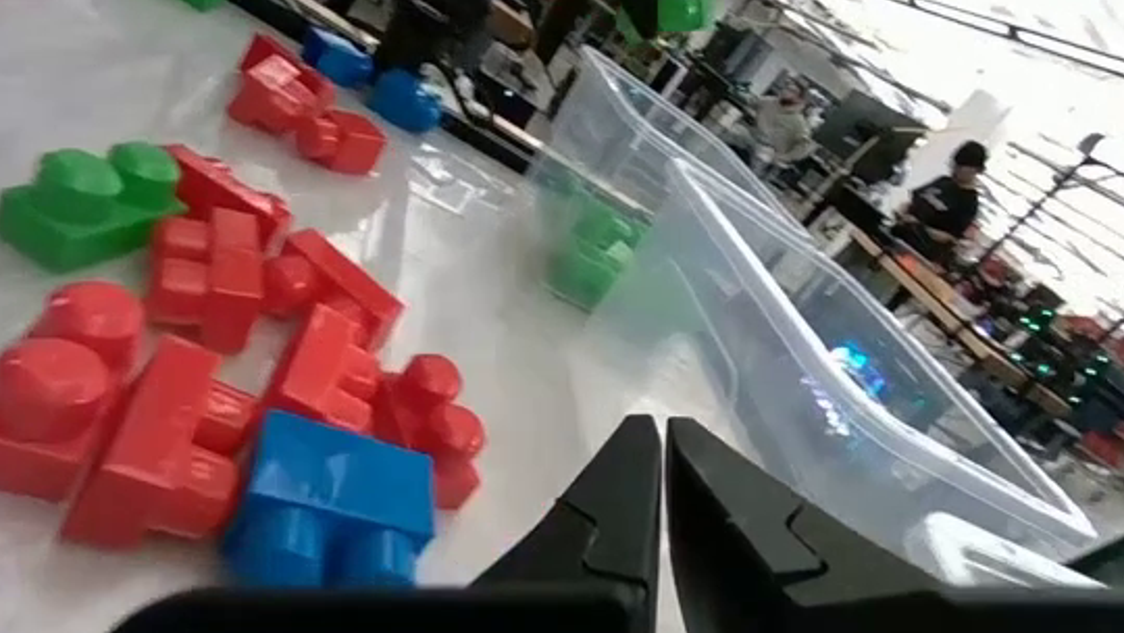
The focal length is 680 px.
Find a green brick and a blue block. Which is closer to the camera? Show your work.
Green brick: at (75, 217), depth ≈ 26.4 cm
Blue block: at (334, 523), depth ≈ 21.5 cm
Compare the depths: 21.5 < 26.4
Answer: blue block
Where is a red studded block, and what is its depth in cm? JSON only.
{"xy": [205, 286], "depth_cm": 27.0}
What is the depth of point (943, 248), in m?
4.020
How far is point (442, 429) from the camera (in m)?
0.276
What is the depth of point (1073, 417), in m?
3.431
